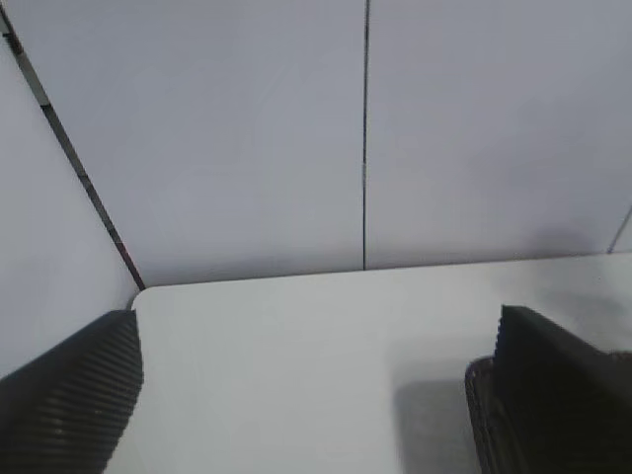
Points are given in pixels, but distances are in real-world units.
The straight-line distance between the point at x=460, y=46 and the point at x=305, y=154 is 0.19 m.
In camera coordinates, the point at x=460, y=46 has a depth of 0.48 m.
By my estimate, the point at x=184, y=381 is 0.56 m from the camera.
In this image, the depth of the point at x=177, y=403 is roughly 0.55 m.
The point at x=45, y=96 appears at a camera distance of 0.51 m.
